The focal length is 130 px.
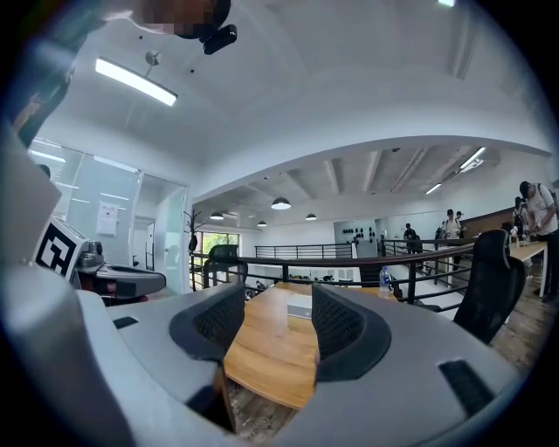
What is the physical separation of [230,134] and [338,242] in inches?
243.42

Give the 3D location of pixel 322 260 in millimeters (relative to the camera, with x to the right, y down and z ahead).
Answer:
(433, 404, 1280)

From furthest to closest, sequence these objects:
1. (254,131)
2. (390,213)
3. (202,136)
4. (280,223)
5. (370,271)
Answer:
(280,223) → (390,213) → (370,271) → (202,136) → (254,131)

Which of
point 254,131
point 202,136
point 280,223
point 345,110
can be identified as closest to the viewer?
point 345,110

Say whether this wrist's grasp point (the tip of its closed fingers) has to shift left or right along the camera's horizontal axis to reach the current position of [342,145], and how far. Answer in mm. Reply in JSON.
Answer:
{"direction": "right", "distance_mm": 699}

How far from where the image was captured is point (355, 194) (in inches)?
228.60

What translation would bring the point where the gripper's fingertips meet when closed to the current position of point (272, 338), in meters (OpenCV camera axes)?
(-0.029, 0.466, 0.363)

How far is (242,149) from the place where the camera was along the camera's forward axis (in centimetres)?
205.2

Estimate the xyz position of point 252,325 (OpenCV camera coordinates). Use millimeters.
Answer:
(-141, 539, 571)

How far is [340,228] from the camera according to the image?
624.0 cm

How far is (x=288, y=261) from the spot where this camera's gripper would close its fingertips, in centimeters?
139.0

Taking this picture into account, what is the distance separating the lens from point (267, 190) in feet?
18.74

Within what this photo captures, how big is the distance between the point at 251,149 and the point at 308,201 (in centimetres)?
527.5

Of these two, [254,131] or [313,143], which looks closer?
[313,143]

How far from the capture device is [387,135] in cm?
103.3

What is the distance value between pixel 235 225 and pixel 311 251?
161.25 inches

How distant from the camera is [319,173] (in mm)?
4728

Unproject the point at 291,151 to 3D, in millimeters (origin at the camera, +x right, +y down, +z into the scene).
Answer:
(141, -889, 1568)

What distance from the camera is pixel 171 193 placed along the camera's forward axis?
2589mm

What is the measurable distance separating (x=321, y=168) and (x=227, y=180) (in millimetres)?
3553

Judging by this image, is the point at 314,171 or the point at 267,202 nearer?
the point at 314,171

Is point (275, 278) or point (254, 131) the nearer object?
point (275, 278)

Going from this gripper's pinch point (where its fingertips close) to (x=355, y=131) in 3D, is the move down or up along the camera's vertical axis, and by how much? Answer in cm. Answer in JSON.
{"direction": "up", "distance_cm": 107.5}

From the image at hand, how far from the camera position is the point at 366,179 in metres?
4.73

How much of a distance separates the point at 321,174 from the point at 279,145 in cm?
354.9

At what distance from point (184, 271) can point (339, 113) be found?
145.63 inches

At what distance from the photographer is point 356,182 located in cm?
506.5
